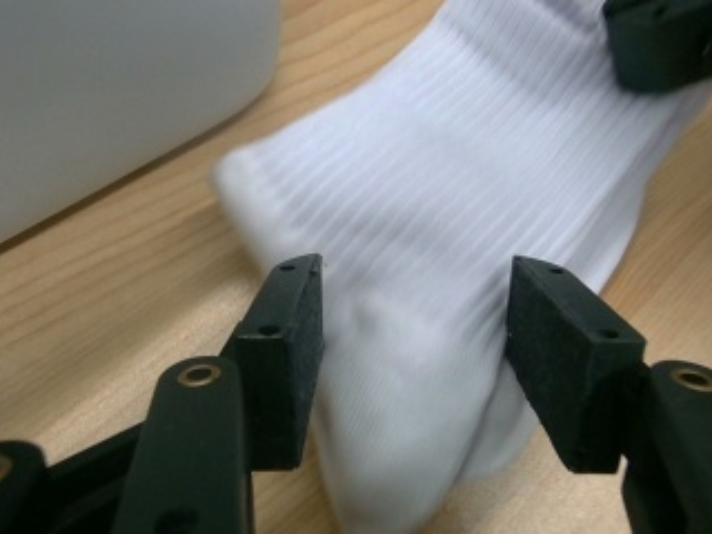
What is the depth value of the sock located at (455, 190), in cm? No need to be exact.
17 cm
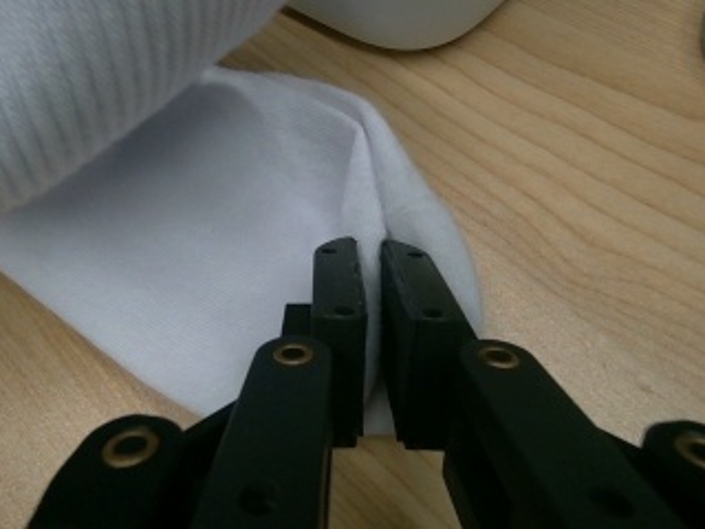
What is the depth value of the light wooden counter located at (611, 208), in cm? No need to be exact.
13 cm
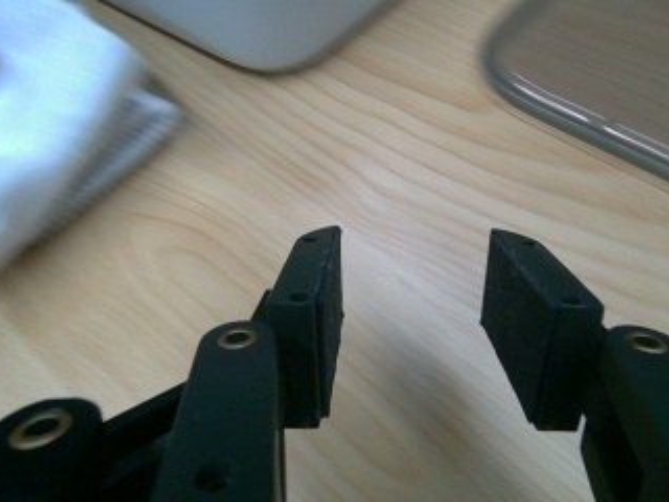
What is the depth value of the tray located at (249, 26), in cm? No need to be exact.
18 cm
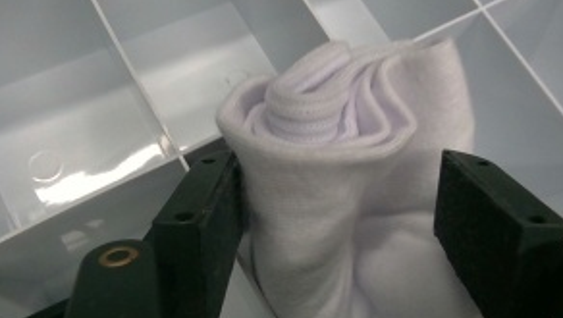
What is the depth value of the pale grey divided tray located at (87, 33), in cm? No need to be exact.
24 cm
